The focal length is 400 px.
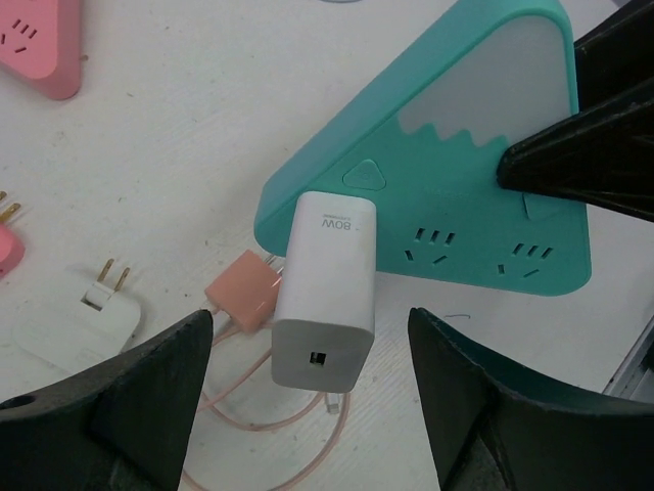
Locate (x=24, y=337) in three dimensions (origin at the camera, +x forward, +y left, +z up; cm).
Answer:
(24.3, 19.1, -5.4)

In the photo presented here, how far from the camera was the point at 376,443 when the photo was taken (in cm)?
28.6

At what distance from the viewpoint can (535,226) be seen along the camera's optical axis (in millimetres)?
152

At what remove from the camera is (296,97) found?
0.347 metres

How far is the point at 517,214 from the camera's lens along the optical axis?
0.148 m

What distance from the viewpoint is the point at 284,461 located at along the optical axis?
270 mm

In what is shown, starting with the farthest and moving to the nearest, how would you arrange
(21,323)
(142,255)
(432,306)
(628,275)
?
(628,275) → (432,306) → (142,255) → (21,323)

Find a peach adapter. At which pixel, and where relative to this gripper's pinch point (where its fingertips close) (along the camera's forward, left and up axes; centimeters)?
[243, 301], offset (11.4, 5.1, -1.0)

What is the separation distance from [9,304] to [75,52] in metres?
0.189

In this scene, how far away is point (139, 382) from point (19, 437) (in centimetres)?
3.4

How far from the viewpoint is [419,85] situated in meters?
0.115

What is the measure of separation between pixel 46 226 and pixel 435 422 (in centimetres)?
29.0

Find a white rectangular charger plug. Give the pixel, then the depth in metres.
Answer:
(327, 287), 0.124 metres

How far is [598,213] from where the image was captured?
1.267 ft

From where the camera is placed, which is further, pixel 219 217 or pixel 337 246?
pixel 219 217

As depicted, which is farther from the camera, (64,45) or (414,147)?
(64,45)

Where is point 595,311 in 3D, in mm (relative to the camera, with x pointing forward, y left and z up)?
(356, -236, -56)

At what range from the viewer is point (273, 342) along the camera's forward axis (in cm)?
12.8

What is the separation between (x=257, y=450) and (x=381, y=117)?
0.238 metres
